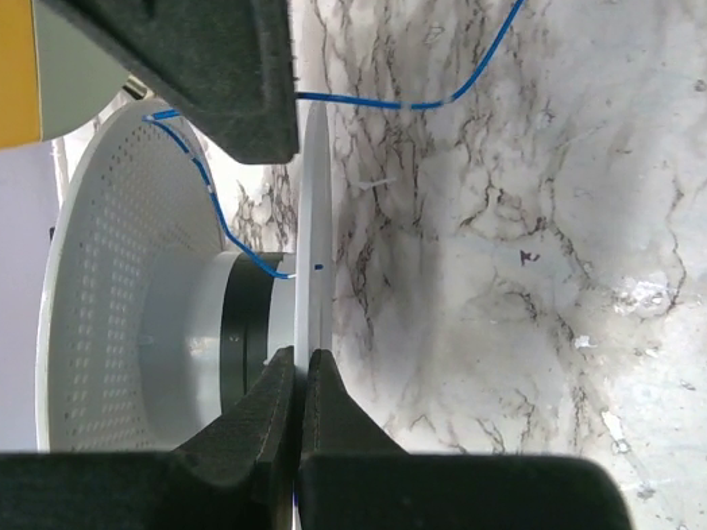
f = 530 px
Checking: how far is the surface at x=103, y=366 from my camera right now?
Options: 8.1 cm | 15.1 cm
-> 15.1 cm
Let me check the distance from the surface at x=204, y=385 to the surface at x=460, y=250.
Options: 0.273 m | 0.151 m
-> 0.151 m
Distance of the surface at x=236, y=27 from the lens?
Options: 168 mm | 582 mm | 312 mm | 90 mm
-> 90 mm
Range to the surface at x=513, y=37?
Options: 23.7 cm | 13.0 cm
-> 23.7 cm
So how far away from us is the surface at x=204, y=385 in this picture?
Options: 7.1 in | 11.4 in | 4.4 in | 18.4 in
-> 7.1 in
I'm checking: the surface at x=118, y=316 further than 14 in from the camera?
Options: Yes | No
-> No
